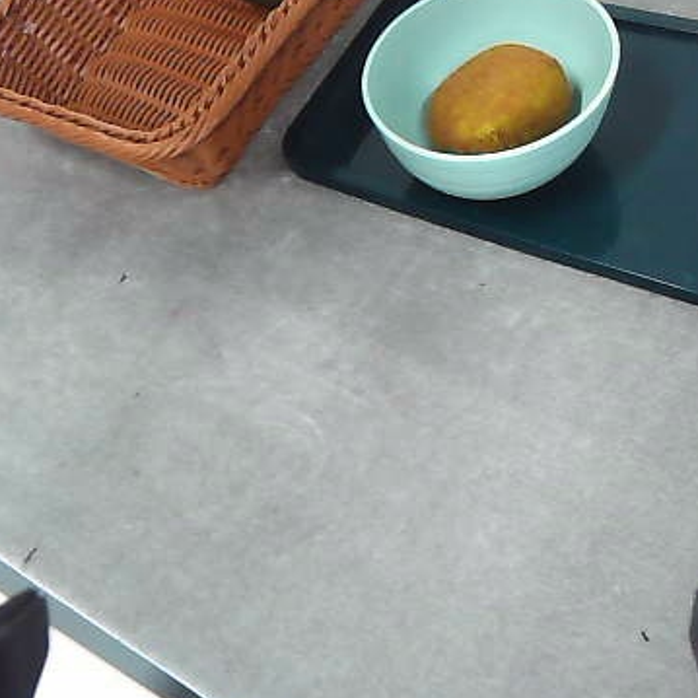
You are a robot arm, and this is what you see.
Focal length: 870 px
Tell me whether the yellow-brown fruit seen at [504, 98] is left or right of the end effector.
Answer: right
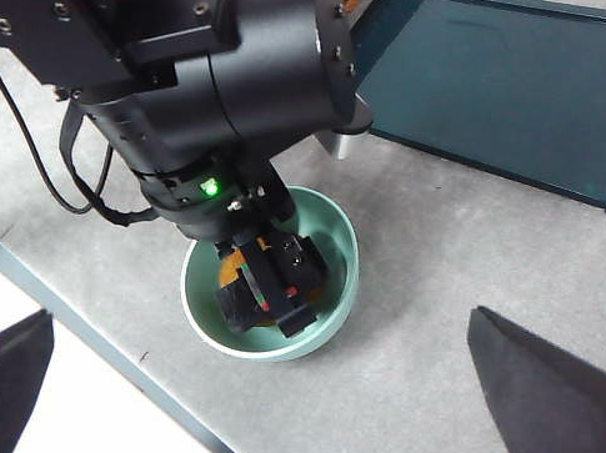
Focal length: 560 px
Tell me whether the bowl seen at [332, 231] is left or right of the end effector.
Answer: right
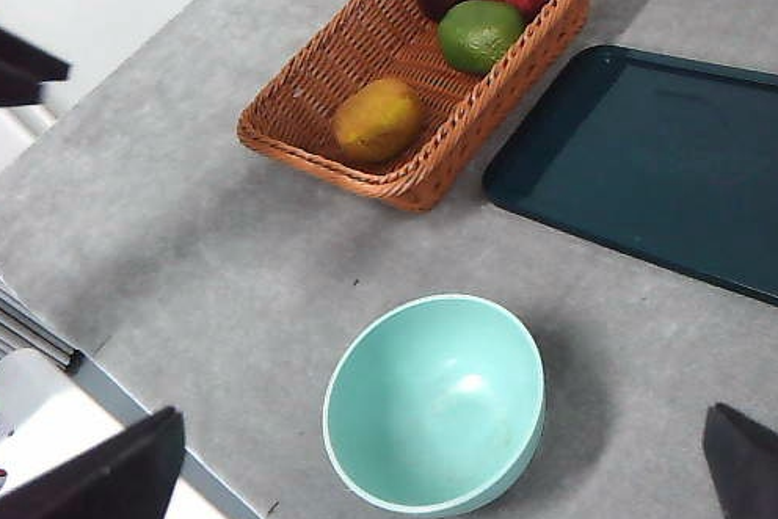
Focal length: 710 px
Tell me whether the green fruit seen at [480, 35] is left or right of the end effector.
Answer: right
